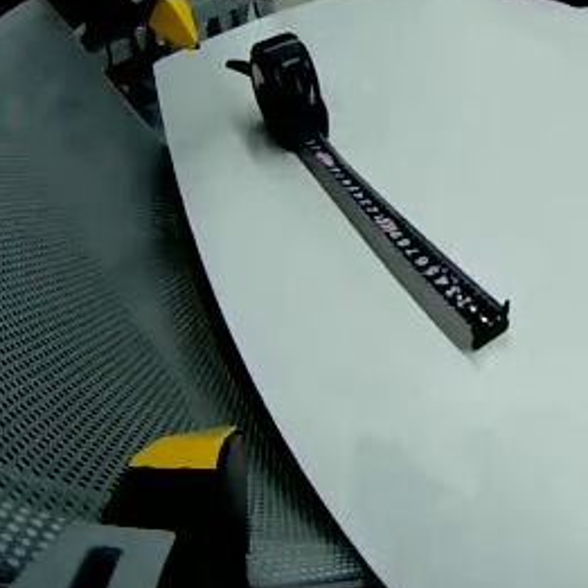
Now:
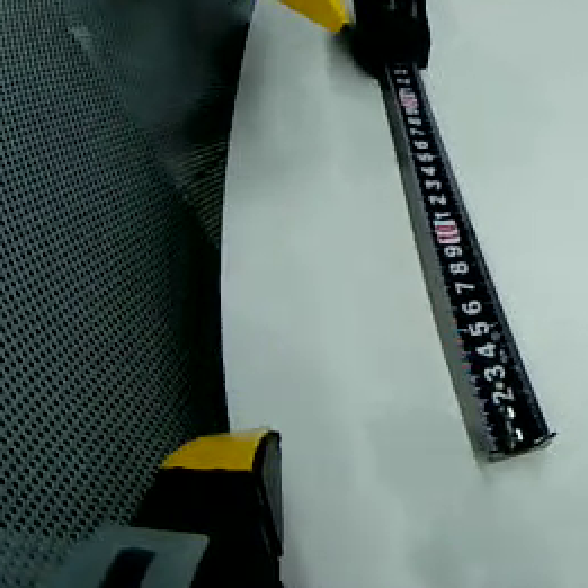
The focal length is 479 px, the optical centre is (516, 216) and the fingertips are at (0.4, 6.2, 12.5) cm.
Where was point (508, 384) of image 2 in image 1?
[464, 294]
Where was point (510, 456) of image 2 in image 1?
[485, 343]
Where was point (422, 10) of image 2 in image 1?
[317, 92]
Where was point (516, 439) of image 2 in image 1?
[485, 325]
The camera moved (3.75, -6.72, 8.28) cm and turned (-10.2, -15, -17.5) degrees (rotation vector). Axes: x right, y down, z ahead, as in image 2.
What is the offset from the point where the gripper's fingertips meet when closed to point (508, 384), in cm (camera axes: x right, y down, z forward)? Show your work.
In image 1: (464, 294)
Lens distortion: small
Without the rotation = (464, 294) rotated by (10.2, 15, 17.5) degrees = (580, 209)
Disparity in y = 209 - 384 = -175 px
Pixels from centre = 209 - 216 = -7 px
Depth = (focal length × move down - pixels from centre × move ahead) / disparity = (479 × (-6.72) - (-7) × 8.28) / (-175) = (-3218.88 - (-57.96)) / (-175) = -3160.92 / (-175) = 18.1 cm
Right of the camera ≈ -0.3 cm
Down from the camera ≈ 6.6 cm
Offset = (right, down, depth) - fingertips = (-0.3, 6.6, 18.1) - (0.4, 6.2, 12.5) = (-0.7, 0.4, 5.6) cm
If I closed now, would that point be between the fingertips? no
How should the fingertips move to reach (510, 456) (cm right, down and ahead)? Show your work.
In image 1: (485, 343)
Lens distortion: too large to triangulate
Estimated depth ≈ 17.2 cm
Right of the camera ≈ -0.2 cm
Down from the camera ≈ 9.4 cm
Offset = (right, down, depth) - fingertips = (-0.2, 9.4, 17.2) - (0.4, 6.2, 12.5) = (-0.6, 3.2, 4.7) cm
If I closed now, would that point be between the fingertips? no
